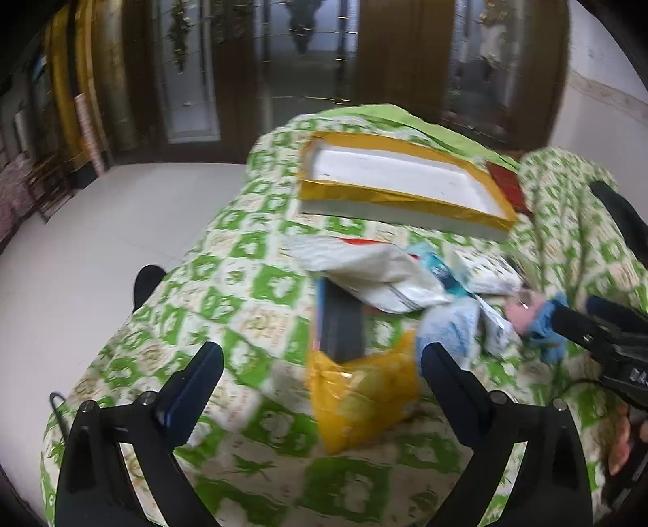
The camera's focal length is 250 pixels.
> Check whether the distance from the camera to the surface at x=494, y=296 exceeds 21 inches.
No
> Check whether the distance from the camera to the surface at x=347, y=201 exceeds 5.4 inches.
Yes
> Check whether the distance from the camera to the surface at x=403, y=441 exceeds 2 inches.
Yes
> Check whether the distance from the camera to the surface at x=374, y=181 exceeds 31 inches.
No
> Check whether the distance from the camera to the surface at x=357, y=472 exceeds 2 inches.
Yes
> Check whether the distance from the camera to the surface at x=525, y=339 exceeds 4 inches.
Yes
